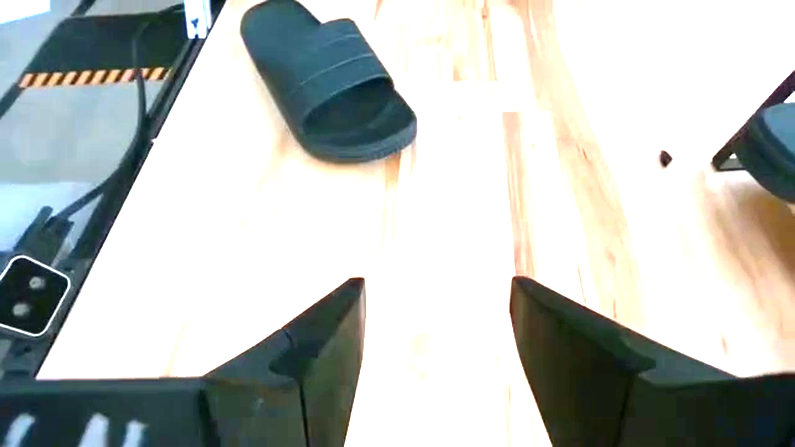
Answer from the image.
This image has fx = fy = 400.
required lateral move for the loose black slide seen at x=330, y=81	left
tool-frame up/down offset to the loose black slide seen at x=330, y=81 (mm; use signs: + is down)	-50
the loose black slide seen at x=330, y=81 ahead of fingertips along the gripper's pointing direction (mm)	246
